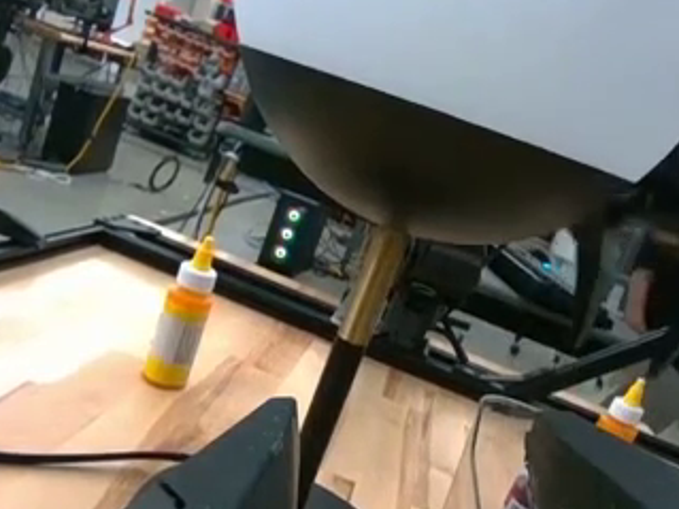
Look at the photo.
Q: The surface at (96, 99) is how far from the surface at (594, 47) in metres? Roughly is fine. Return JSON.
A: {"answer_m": 4.27}
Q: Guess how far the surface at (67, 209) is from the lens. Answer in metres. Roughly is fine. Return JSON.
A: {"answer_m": 3.24}
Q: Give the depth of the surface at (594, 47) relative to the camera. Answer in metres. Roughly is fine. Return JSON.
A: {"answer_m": 0.24}
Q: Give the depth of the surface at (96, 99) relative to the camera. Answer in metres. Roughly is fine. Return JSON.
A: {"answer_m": 4.15}
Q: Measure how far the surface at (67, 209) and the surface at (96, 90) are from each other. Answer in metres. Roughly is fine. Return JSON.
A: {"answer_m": 1.17}
